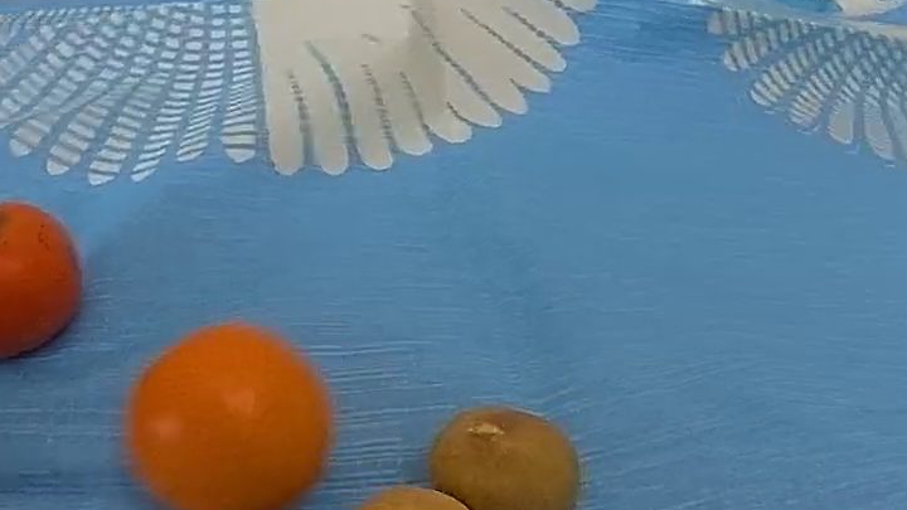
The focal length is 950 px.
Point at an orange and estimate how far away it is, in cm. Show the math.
Location: (229, 417)
Endpoints: (157, 499), (301, 355)
Apparent span = √((301 − 157)² + (499 − 355)²) = 204 px
Actual span ≈ 3.5 cm
Depth = focal length × actual span / apparent span = 950 × 3.5 / 204 = 16.3 cm
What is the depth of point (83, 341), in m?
0.200
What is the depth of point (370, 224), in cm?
23.9
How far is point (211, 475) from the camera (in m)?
0.153
